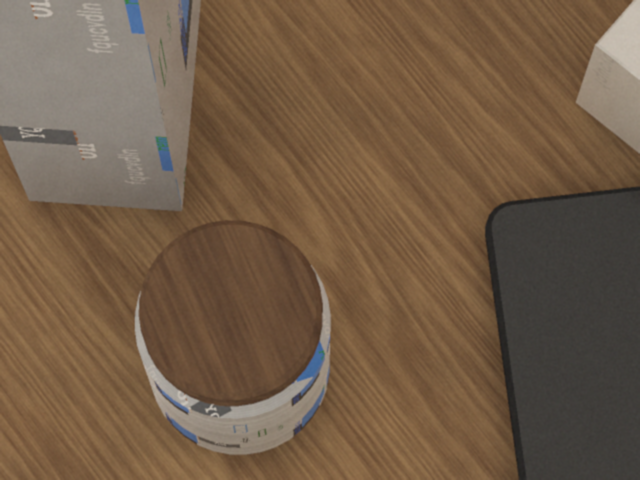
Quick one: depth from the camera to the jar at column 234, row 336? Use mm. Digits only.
744

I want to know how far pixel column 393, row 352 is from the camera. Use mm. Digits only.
840

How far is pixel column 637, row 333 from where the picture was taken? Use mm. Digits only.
833

